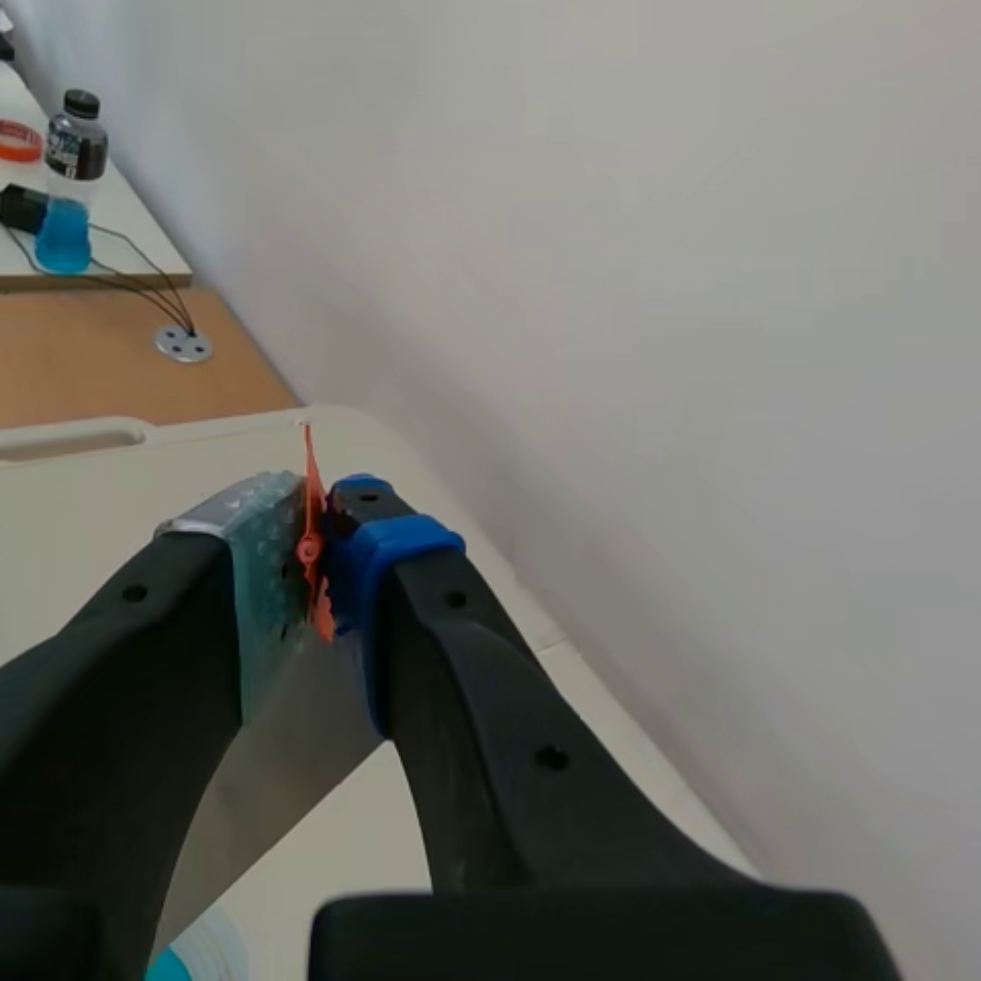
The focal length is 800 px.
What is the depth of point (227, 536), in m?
0.104
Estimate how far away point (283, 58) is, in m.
0.937
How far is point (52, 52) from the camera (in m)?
1.404
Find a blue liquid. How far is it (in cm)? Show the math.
Location: (64, 250)
Edge pixels: (63, 199), (63, 272)
Size in pixels = 272 - 199 = 73 px
Actual size ~ 9.1 cm
Depth = focal length * actual size / size in pixels = 800 * 9.1 / 73 = 99.7 cm
